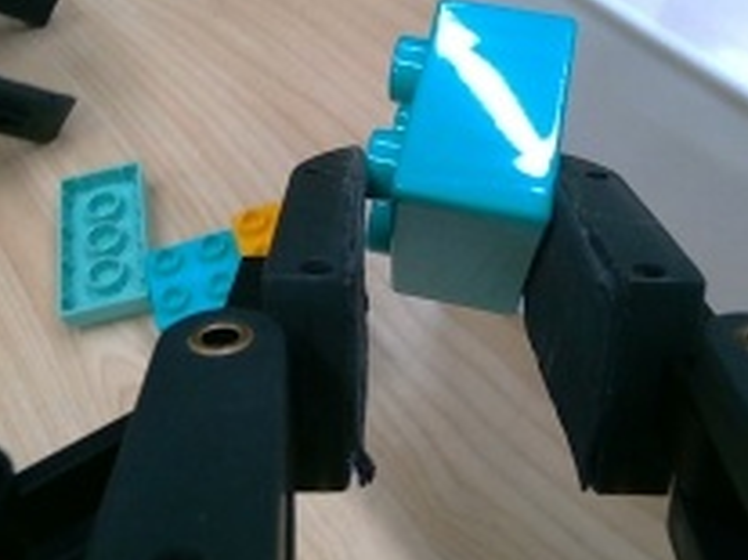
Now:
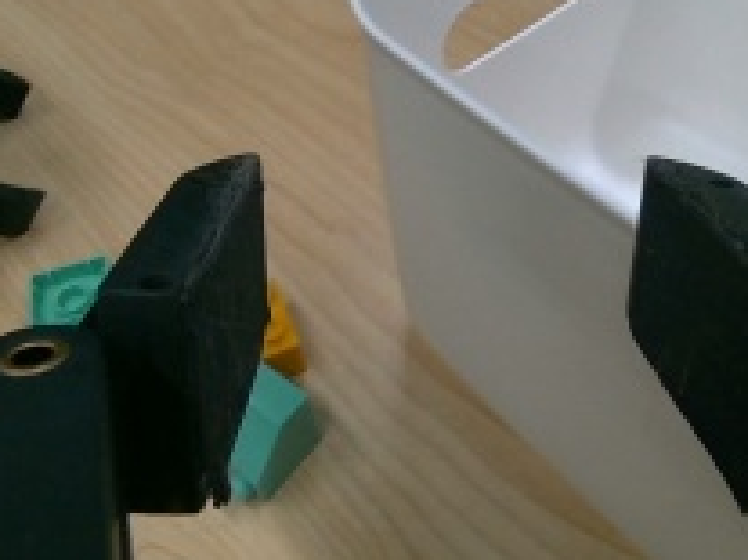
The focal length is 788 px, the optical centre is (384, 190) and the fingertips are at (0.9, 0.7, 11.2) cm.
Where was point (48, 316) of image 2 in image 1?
[78, 221]
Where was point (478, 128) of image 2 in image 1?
[581, 5]
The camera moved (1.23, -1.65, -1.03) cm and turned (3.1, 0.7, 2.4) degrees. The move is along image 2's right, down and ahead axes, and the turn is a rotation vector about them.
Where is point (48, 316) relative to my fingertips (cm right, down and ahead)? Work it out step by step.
In image 1: (78, 221)
Lens distortion: small
With the camera's turn undone = (78, 221) rotated by (-3.1, -0.7, -2.4) degrees = (68, 277)
Disparity in y = 277 − 316 = -39 px
Pixels from centre = 277 − 190 = 87 px
Depth = (focal length × move down − pixels from centre × move ahead) / disparity = (788 × (-1.65) − 87 × (-1.03)) / (-39) = (-1300.2 − (-89.61)) / (-39) = -1210.59 / (-39) = 31.0 cm
Right of the camera = (x − centre x) × depth / focal length = (48 − 384) × 31.0 / 788 = -13.2 cm
Down from the camera = (y − centre y) × depth / focal length = (316 − 190) × 31.0 / 788 = 5.0 cm
Offset = (right, down, depth) − fingertips = (-13.2, 5.0, 31.0) − (0.9, 0.7, 11.2) = (-14.1, 4.3, 19.8) cm
Between the fingers? no
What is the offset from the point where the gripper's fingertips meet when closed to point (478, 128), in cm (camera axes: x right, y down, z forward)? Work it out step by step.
In image 1: (581, 5)
Lens distortion: small
With the camera's turn undone = (581, 5) rotated by (-3.1, -0.7, -2.4) degrees = (562, 42)
Disparity in y = 42 − 128 = -86 px
Pixels from centre = 42 − 190 = -148 px
Depth = (focal length × move down − pixels from centre × move ahead) / disparity = (788 × (-1.65) − (-148) × (-1.03)) / (-86) = (-1300.2 − 152.44) / (-86) = -1452.64 / (-86) = 16.9 cm
Right of the camera = (x − centre x) × depth / focal length = (478 − 384) × 16.9 / 788 = 2.0 cm
Down from the camera = (y − centre y) × depth / focal length = (128 − 190) × 16.9 / 788 = -1.3 cm
Offset = (right, down, depth) − fingertips = (2.0, -1.3, 16.9) − (0.9, 0.7, 11.2) = (1.1, -2.0, 5.7) cm
Between the fingers? no
